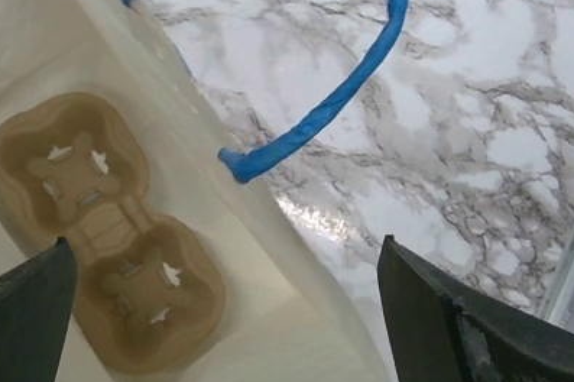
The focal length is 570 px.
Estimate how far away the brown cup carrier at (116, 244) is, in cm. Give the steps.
True span ≈ 21.6 cm
Endpoints: (34, 109), (184, 356)
Apparent span = √((184 − 34)² + (356 − 109)²) = 289 px
Distance = focal length × true span / apparent span = 570 × 21.6 / 289 = 42.6 cm
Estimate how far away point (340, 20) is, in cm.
49.0
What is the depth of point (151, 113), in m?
0.476
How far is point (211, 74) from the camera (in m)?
0.482
